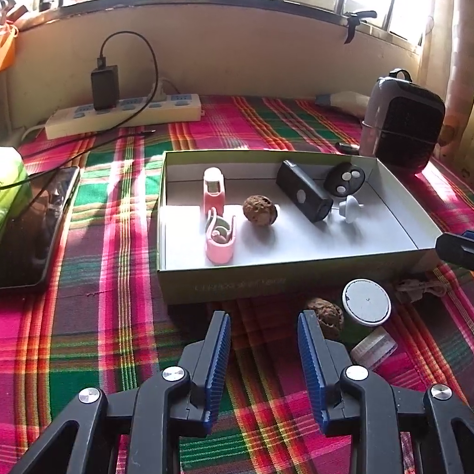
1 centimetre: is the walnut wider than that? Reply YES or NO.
YES
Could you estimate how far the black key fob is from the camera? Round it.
28 centimetres from the camera.
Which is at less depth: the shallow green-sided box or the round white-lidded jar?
That's the round white-lidded jar.
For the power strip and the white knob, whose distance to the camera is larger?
The power strip, it's more distant.
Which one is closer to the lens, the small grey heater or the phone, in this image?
The phone is closer to the camera.
